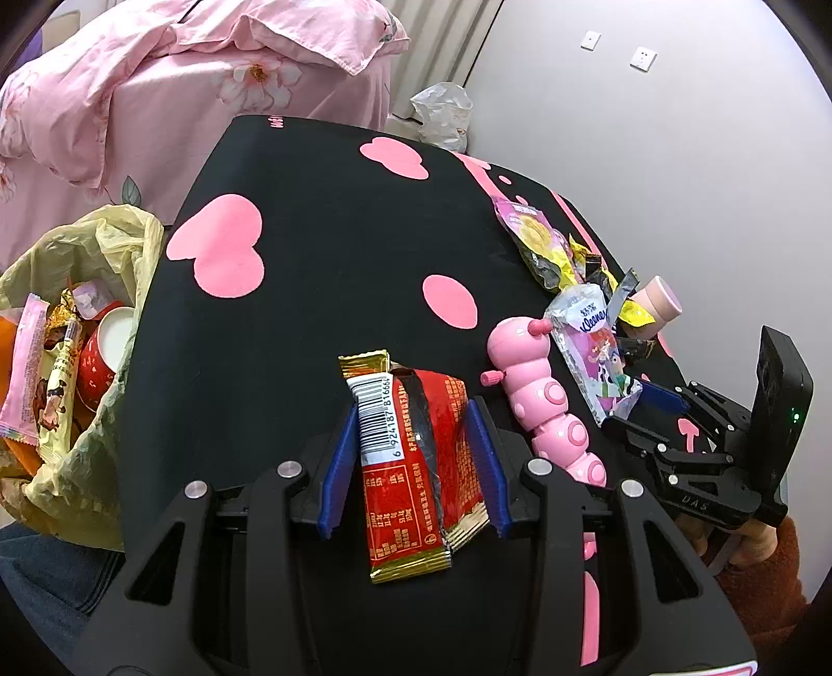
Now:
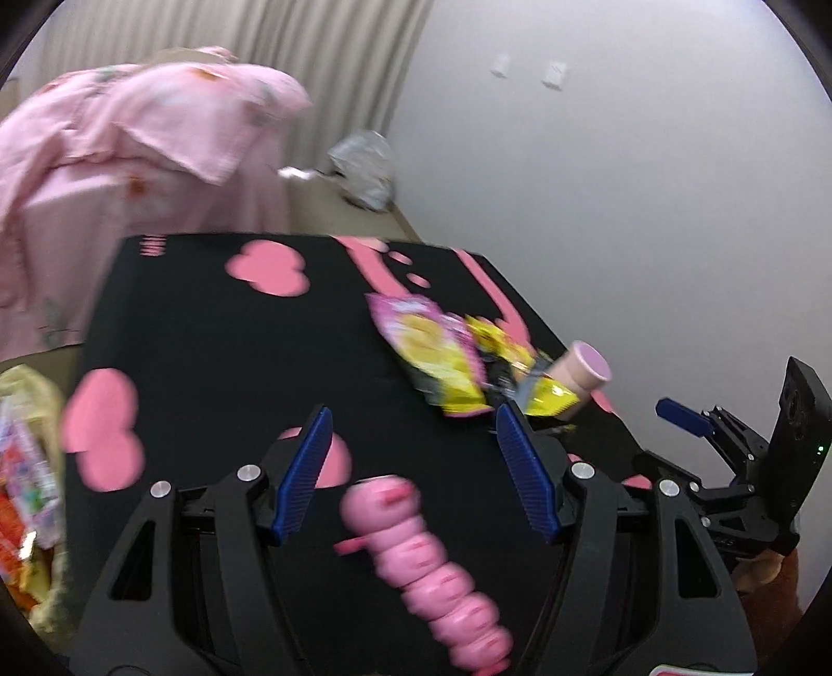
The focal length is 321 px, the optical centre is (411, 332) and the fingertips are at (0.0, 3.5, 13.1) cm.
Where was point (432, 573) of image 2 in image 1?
[561, 417]
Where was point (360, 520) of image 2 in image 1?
[504, 351]
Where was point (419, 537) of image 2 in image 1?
[551, 379]
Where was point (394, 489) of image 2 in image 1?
[537, 323]
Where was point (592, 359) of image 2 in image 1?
[669, 292]
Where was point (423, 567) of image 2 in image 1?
[556, 406]
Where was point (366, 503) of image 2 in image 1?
[512, 333]
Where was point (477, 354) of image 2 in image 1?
[575, 265]
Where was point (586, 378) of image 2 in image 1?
[663, 306]
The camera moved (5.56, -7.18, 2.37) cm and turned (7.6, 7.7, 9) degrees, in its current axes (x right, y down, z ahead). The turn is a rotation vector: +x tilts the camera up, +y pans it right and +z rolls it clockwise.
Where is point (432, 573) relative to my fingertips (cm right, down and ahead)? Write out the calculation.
Match in image 1: (561, 417)
Lens distortion: too large to triangulate
Estimated depth: about 13.2 cm
Right of the camera: about 1.1 cm
Down from the camera: about 12.6 cm
Offset = (right, down, depth) - fingertips = (1.1, 12.6, 13.2) - (0.0, 3.5, 13.1) = (1.1, 9.1, 0.1) cm
Between the fingers? no
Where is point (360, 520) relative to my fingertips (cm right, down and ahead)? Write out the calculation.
Match in image 1: (504, 351)
Lens distortion: too large to triangulate
Estimated depth: about 14.1 cm
Right of the camera: about -2.6 cm
Down from the camera: about 9.5 cm
Offset = (right, down, depth) - fingertips = (-2.6, 9.5, 14.1) - (0.0, 3.5, 13.1) = (-2.6, 6.0, 1.0) cm
Between the fingers? no
